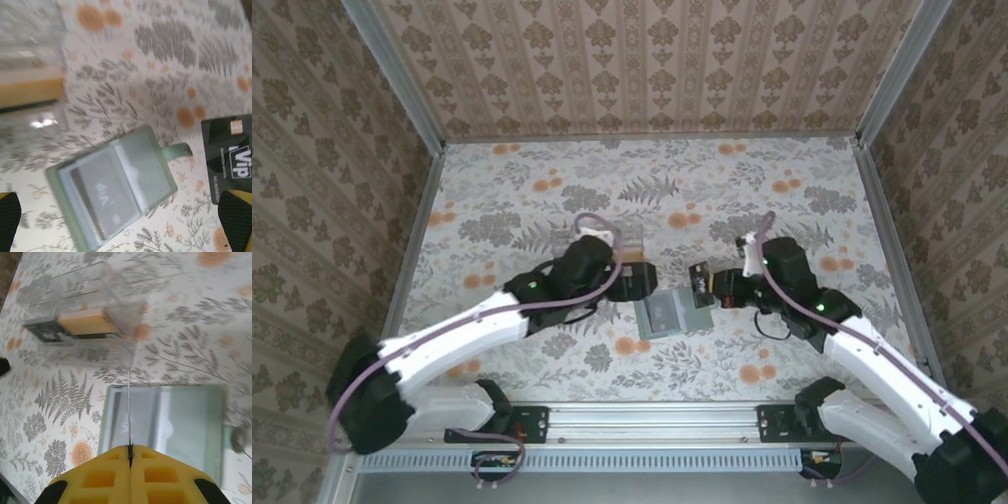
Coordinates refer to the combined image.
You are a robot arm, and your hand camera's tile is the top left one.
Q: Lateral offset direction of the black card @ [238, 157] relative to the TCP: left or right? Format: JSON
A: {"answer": "right"}
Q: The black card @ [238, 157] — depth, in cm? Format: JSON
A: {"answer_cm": 17.3}
